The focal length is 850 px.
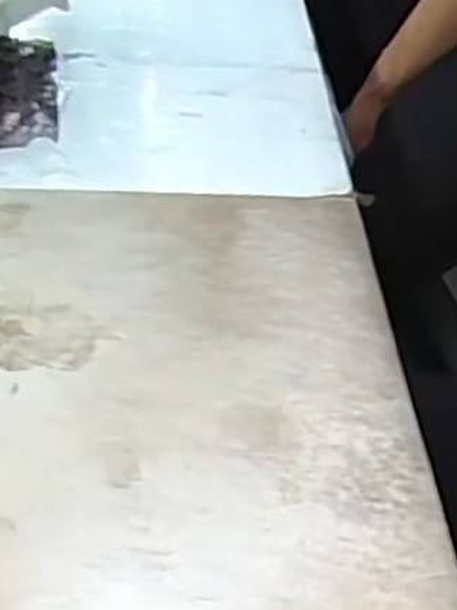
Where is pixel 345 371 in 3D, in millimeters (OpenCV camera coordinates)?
(41, 23, 294)

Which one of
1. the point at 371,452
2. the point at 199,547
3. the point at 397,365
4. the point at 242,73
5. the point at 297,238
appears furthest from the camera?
the point at 242,73

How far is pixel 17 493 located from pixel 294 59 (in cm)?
27.3

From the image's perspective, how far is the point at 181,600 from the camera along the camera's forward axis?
0.769ft

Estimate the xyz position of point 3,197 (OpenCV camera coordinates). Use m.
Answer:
(-0.092, -0.043, 0.360)

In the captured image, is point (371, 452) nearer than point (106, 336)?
Yes

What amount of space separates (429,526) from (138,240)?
161mm

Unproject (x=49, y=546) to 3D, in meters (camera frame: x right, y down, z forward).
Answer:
(-0.053, 0.071, 0.245)

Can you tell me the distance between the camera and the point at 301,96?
16.37 inches

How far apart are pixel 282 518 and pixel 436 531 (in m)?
0.048

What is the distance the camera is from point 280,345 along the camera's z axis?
0.303 m

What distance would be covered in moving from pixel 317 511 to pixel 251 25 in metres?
0.293

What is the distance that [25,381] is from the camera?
291mm

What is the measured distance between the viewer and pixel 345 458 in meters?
0.268

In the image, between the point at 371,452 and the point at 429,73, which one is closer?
the point at 371,452

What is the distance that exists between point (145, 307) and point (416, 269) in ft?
1.794

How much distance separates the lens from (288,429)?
27.6 cm

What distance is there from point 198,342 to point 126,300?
34 millimetres

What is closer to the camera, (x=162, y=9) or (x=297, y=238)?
(x=297, y=238)

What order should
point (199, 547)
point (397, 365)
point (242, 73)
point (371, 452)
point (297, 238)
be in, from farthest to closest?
point (242, 73)
point (297, 238)
point (397, 365)
point (371, 452)
point (199, 547)

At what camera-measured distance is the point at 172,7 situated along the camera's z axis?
473 millimetres

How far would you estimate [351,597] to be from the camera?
0.235 m

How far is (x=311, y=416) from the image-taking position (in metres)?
0.280
